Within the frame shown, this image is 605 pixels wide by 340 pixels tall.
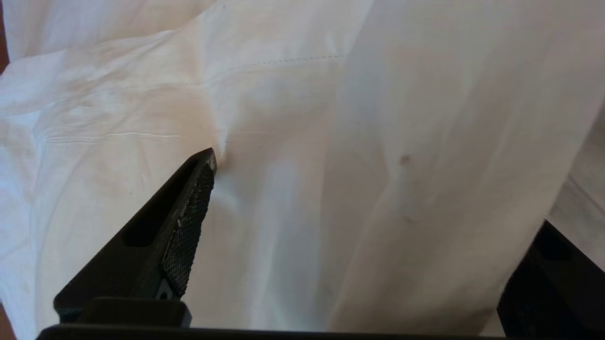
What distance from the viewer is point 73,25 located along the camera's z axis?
0.375 metres

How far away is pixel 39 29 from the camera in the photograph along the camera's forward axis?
44.1 cm

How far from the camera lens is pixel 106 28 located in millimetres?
329
